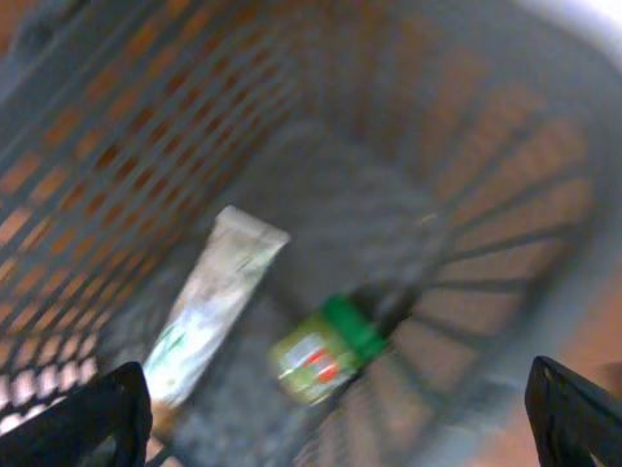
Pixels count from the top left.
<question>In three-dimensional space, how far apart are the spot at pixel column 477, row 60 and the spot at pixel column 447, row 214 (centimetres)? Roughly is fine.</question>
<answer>That's roughly 20 cm.</answer>
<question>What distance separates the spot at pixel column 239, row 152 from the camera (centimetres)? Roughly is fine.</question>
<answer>About 43 cm.</answer>
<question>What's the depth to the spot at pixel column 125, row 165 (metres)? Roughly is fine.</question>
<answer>Approximately 0.32 m.</answer>
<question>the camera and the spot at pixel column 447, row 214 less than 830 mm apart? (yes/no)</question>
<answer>yes</answer>
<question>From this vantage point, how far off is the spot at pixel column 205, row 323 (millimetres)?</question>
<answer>405 mm from the camera.</answer>
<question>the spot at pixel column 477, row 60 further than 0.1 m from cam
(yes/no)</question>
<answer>yes</answer>
